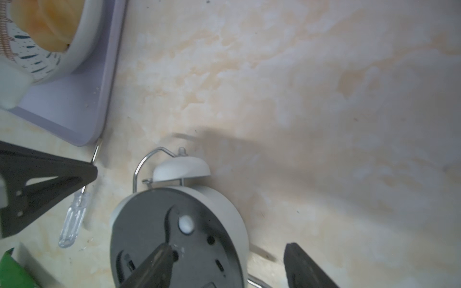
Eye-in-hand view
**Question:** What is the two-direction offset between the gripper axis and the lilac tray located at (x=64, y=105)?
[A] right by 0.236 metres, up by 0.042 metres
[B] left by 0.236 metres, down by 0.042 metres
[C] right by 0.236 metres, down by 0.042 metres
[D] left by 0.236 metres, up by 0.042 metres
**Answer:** D

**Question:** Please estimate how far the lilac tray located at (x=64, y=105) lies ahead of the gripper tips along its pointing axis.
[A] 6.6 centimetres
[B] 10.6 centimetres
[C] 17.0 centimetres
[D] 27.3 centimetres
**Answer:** C

